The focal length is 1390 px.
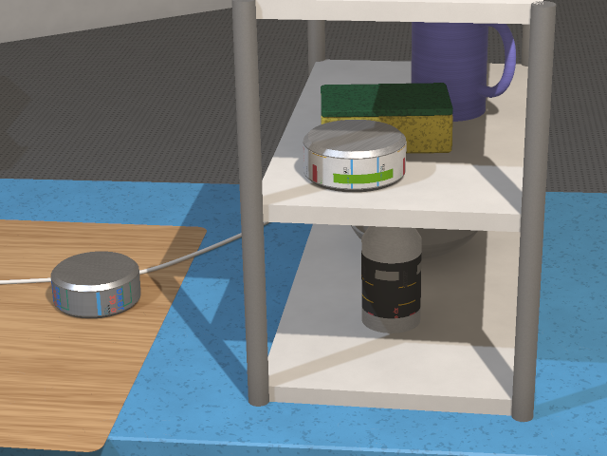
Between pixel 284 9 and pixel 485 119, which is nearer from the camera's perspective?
pixel 284 9

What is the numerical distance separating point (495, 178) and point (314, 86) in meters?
0.29

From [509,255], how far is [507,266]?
0.088ft

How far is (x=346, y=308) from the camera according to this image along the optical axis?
4.262ft

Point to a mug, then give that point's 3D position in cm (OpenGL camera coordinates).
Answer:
(460, 63), at (14.1, 14.8, -125.1)

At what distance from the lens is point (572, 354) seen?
1.24 m

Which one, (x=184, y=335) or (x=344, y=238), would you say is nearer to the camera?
(x=184, y=335)

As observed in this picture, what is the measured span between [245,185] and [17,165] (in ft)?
8.31

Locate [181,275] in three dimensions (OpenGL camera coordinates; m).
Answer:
(-0.123, -0.048, -1.405)

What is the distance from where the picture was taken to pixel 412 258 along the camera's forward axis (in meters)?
1.23

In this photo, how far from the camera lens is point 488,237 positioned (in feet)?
4.72

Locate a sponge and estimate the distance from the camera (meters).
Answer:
(396, 109), 1.183 meters

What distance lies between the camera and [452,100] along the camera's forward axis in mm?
1264

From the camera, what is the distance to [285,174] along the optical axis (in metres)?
1.16

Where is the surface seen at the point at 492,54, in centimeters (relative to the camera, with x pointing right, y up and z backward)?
(58.9, 53.9, -432.1)

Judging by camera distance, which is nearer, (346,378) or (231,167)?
(346,378)

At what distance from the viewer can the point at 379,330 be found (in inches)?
49.37

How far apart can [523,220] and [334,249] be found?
0.38 metres

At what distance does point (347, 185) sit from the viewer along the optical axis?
111.7cm
